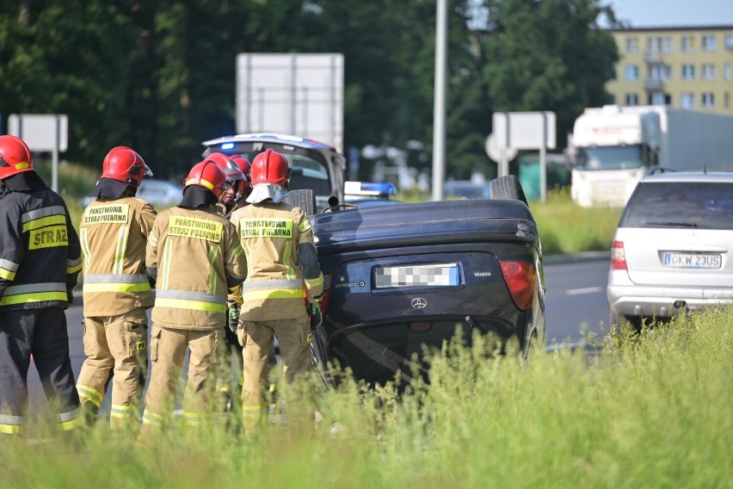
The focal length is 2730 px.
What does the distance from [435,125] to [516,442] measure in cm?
4275

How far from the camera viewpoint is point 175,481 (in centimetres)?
903

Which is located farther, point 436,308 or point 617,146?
point 617,146

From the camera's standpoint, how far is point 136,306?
15664 mm

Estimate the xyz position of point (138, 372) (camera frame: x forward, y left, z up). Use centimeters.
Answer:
(1566, 131, -73)

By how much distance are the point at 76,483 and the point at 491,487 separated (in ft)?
4.58

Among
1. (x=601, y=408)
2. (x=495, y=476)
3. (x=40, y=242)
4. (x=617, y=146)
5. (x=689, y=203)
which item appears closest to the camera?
(x=495, y=476)

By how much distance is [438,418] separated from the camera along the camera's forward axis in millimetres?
11461

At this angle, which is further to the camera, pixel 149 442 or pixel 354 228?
pixel 354 228

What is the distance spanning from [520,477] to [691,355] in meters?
5.84

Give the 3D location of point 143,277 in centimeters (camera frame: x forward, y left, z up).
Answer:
(1577, 129, -19)

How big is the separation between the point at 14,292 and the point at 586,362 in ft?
12.1

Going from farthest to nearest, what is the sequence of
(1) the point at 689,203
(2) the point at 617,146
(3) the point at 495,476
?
(2) the point at 617,146 → (1) the point at 689,203 → (3) the point at 495,476

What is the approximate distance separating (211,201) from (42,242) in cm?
97

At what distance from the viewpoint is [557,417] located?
34.1 feet

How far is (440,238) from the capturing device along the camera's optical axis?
48.4 ft

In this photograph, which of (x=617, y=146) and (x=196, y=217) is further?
(x=617, y=146)

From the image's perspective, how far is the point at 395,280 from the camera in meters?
14.9

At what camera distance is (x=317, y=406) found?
1239 centimetres

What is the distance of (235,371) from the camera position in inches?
668

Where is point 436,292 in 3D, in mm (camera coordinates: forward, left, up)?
(14758, -380, -258)

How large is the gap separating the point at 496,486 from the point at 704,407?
1.93 m

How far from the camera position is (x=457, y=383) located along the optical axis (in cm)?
1155
